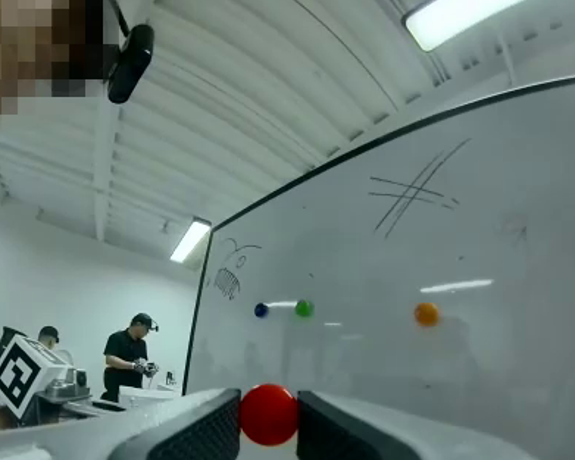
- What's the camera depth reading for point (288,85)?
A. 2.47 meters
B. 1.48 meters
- B. 1.48 meters
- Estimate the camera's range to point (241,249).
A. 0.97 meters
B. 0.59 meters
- B. 0.59 meters
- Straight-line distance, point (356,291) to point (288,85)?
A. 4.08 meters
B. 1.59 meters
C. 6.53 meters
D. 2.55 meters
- B. 1.59 meters
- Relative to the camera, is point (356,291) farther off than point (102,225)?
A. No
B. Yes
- A. No
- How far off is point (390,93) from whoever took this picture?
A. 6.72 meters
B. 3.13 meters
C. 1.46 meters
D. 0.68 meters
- C. 1.46 meters
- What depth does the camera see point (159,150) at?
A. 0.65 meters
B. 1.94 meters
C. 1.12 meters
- B. 1.94 meters
